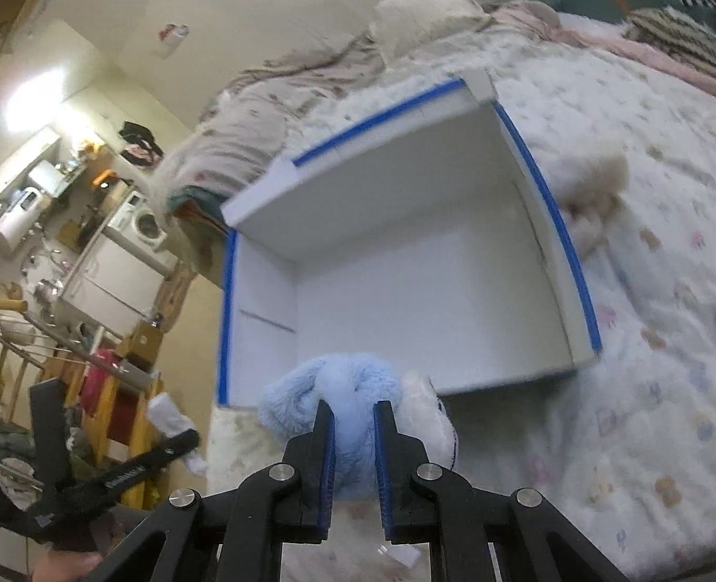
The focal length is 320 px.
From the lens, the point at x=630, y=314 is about 8.9 in away.
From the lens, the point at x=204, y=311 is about 70.9 in away.
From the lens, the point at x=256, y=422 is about 15.6 in away.
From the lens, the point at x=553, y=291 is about 10.5 in away.
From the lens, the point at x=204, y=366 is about 58.2 in away.
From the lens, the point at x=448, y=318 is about 12.5 in away.
